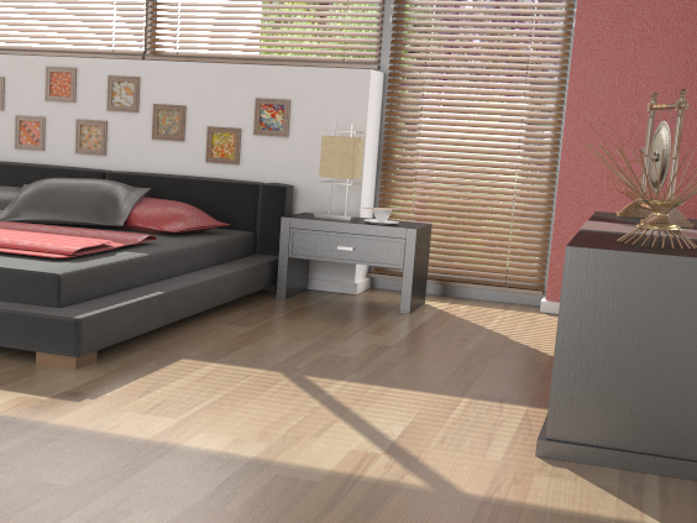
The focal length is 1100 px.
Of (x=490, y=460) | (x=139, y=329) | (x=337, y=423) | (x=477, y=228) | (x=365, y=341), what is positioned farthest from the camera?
(x=477, y=228)

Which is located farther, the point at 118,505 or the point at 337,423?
the point at 337,423

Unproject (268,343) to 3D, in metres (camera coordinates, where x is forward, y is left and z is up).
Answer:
(4.50, 0.33, -0.34)

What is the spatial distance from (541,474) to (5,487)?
1424mm

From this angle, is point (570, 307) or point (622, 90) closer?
point (570, 307)

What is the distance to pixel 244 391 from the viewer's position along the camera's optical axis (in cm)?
366

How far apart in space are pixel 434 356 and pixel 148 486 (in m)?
2.04

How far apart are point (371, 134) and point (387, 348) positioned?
5.81 ft

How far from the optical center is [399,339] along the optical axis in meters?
4.80

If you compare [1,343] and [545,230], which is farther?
[545,230]

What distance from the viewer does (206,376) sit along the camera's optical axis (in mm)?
3827

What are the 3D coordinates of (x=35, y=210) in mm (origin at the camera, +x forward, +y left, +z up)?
(5508, 1603, 262)

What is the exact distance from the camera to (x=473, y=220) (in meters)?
6.10

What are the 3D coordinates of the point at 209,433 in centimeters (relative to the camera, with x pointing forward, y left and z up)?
(313, 40, -50)

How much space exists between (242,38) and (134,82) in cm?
67

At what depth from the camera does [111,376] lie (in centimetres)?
371

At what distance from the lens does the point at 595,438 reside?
10.4 ft

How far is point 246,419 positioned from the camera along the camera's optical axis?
331 cm

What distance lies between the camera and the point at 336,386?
3.84 m

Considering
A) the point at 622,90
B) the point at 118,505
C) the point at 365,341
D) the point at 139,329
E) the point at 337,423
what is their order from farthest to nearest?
the point at 622,90
the point at 365,341
the point at 139,329
the point at 337,423
the point at 118,505

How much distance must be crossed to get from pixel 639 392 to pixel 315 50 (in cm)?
362

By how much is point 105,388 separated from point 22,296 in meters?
0.63

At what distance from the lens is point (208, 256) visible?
5268mm
